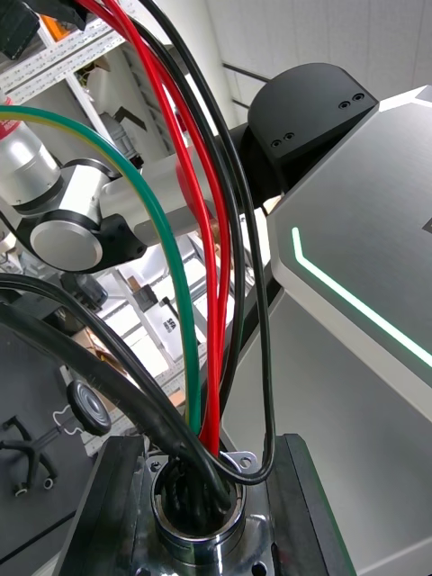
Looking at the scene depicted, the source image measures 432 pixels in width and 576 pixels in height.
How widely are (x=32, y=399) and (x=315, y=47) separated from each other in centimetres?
330.3

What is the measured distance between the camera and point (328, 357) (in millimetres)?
189

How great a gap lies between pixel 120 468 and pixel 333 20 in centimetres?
324.3

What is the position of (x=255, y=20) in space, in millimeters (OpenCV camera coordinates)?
(397, -2515, 3289)

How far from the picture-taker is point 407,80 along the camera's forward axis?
7.330ft

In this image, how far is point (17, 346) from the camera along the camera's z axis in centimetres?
237.6

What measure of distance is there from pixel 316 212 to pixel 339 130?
0.414 ft

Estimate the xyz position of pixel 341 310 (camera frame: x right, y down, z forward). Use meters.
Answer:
(0.067, 0.013, 0.184)

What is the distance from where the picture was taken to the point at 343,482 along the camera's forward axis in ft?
0.53

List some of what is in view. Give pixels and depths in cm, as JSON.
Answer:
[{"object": "socket", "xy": [198, 509], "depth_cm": 8.1}]

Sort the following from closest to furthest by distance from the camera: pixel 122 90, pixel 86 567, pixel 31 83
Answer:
pixel 86 567, pixel 31 83, pixel 122 90

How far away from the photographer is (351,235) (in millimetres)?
197

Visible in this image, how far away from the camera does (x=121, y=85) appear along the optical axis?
300.9cm

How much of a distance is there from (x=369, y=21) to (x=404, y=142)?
9.143ft

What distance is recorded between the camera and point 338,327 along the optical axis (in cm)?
18.8

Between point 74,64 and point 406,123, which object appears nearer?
point 406,123

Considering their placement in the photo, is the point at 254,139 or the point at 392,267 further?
the point at 254,139

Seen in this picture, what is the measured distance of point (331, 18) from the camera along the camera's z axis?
2.51m
